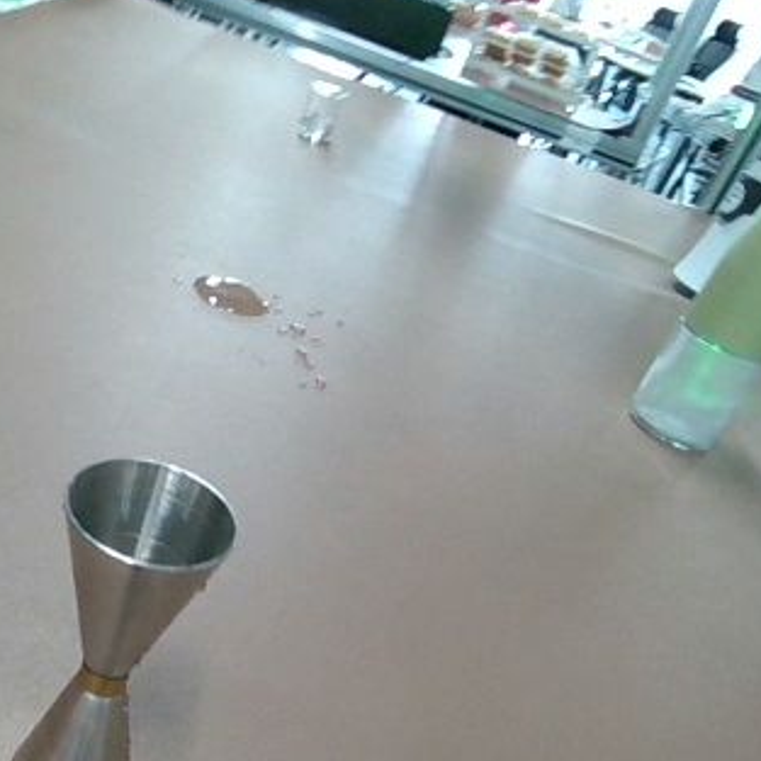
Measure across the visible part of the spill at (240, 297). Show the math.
Actual size ≈ 5.9 cm
Opposite edges: (194, 283), (269, 306)
Size in pixels = √((269 - 194)² + (306 - 283)²) = 78 px
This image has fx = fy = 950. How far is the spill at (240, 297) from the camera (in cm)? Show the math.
Distance = focal length · actual size / size in pixels = 950 · 5.9 / 78 = 71.9 cm
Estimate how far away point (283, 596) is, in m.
0.437
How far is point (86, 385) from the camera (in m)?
0.535
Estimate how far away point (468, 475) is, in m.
0.595
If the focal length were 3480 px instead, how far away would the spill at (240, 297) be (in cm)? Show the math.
Distance = focal length · actual size / size in pixels = 3480 · 5.9 / 78 = 263.2 cm
